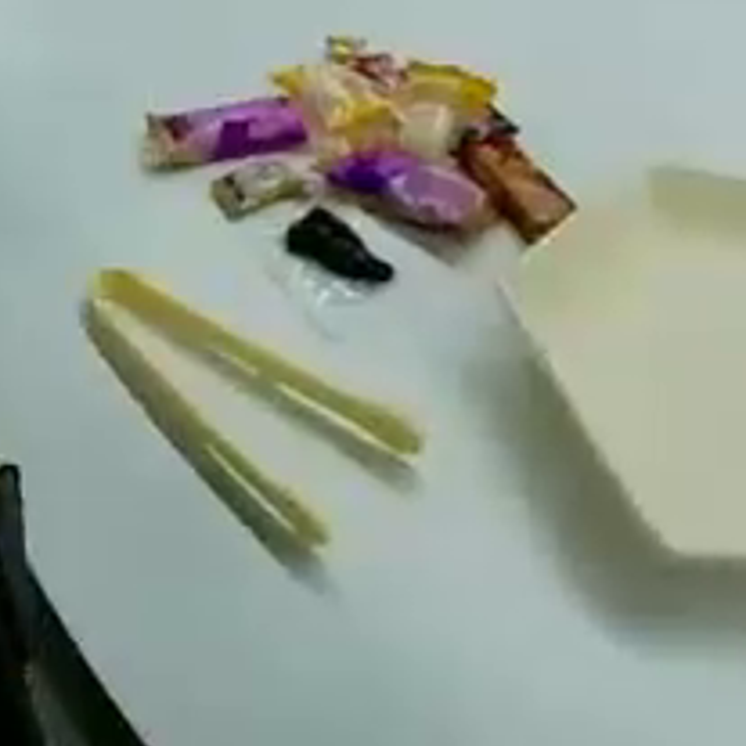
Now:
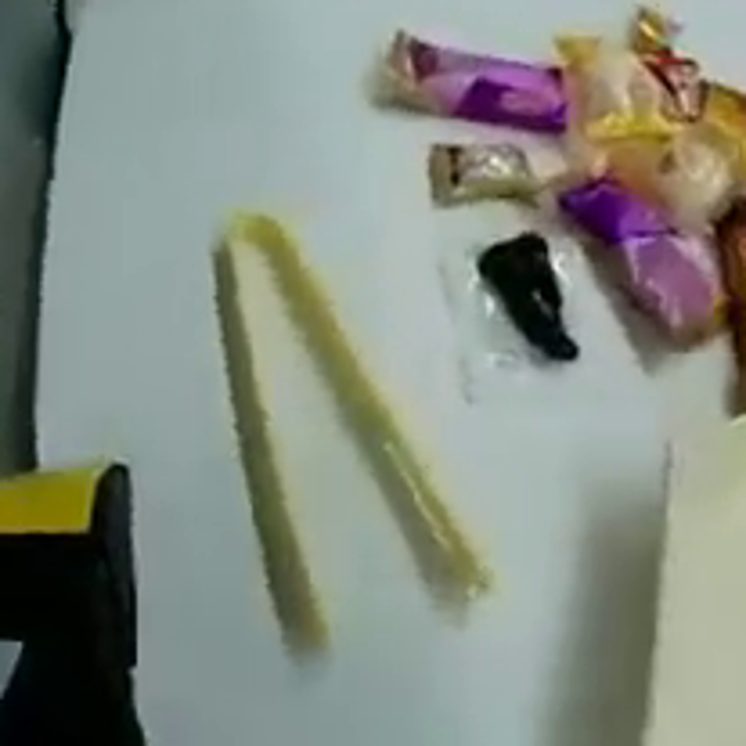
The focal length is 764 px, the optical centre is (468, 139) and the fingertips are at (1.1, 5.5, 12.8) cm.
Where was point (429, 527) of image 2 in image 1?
[348, 431]
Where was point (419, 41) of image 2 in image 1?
[167, 116]
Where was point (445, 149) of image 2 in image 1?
[221, 181]
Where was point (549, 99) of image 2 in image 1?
[286, 118]
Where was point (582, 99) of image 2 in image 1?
[310, 108]
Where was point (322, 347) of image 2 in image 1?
[199, 344]
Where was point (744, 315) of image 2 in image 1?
[507, 199]
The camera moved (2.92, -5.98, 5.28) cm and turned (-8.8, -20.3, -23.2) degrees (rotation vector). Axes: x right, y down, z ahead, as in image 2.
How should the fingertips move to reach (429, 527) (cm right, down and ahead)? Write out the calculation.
In image 1: (348, 431)
Lens distortion: too large to triangulate
Depth ≈ 19.9 cm
Right of the camera ≈ -1.1 cm
Down from the camera ≈ 11.2 cm
Offset = (right, down, depth) - fingertips = (-1.1, 11.2, 19.9) - (1.1, 5.5, 12.8) = (-2.2, 5.7, 7.1) cm
Is that point where the fingertips would close? no
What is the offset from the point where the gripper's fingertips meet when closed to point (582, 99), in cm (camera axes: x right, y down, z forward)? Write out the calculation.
In image 1: (310, 108)
Lens distortion: small
Corrected for the turn = (310, 108) rotated by (8.8, 20.3, 23.2) degrees = (626, -15)
Disparity in y = -15 - 99 = -114 px
Pixels from centre = -15 - 139 = -154 px
Depth = (focal length · move down - pixels from centre · move ahead) / disparity = (764 · (-5.98) - (-154) · 5.28) / (-114) = (-4568.72 - (-813.12)) / (-114) = -3755.6 / (-114) = 32.9 cm
Right of the camera = (x - centre x) · depth / focal length = (582 - 468) · 32.9 / 764 = 4.9 cm
Down from the camera = (y - centre y) · depth / focal length = (99 - 139) · 32.9 / 764 = -1.7 cm
Offset = (right, down, depth) - fingertips = (4.9, -1.7, 32.9) - (1.1, 5.5, 12.8) = (3.8, -7.2, 20.1) cm
Is that point where the fingertips would close? no
